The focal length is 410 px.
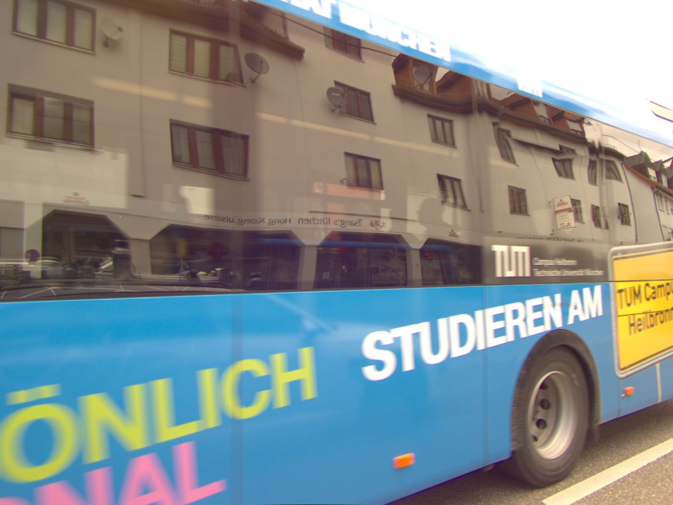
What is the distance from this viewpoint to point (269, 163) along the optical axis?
4.08 meters

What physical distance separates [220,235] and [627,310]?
12.2 feet

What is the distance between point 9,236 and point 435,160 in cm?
449

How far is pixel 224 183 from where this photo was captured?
4.12m

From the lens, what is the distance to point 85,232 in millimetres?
1450

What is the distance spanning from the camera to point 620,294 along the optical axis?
3.60 metres

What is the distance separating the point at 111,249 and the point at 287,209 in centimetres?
115

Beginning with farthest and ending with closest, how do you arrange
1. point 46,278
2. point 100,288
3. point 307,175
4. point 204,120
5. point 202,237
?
point 307,175 > point 202,237 > point 100,288 > point 204,120 > point 46,278

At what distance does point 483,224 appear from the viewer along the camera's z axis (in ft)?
12.7

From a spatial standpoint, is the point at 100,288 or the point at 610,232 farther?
the point at 610,232

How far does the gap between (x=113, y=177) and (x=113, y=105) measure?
3.53ft

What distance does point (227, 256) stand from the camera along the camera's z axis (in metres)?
3.40

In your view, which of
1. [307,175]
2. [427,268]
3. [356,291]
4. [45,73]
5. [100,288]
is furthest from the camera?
[307,175]

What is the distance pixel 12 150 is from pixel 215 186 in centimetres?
284

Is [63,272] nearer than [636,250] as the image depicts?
Yes

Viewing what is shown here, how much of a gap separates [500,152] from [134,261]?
3395 mm

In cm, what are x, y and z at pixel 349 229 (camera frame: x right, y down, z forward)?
(6, -11, 205)

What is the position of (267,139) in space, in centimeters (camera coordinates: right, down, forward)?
(-58, -90, 343)

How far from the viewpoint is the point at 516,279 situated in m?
2.77

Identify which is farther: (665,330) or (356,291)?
(665,330)

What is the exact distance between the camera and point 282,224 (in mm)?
2882

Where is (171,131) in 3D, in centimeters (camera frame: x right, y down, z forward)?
(-123, -87, 303)

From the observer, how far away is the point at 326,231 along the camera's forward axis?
3.24m
